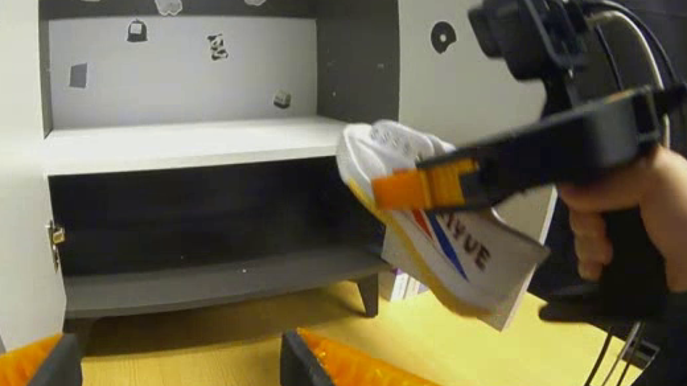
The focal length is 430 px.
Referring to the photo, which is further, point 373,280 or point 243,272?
point 373,280

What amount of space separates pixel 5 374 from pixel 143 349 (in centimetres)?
48.6

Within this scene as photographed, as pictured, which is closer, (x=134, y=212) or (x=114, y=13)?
(x=114, y=13)

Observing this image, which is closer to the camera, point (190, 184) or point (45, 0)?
point (45, 0)

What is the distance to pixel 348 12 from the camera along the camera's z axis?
2.099 ft

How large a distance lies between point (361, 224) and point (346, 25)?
36.2 cm

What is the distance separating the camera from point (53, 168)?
1.136ft

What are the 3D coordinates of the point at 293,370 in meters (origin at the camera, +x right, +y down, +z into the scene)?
(-0.012, 0.073, 0.142)

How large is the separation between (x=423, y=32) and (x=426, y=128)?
136 mm

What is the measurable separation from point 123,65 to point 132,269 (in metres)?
0.381

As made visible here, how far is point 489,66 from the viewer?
0.428 m

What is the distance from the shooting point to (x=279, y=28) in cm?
71.4

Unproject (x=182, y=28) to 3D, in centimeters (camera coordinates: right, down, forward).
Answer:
(-25.7, -31.7, 62.3)

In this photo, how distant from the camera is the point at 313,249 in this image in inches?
25.04

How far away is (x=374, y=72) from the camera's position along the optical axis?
61.3 cm

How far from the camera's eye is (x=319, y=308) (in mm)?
683

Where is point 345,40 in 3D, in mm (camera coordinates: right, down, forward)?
(16, -281, 665)

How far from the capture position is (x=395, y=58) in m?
0.565

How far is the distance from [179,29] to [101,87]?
17.7cm

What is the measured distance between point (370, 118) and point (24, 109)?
0.489 m

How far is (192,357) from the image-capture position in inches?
20.38
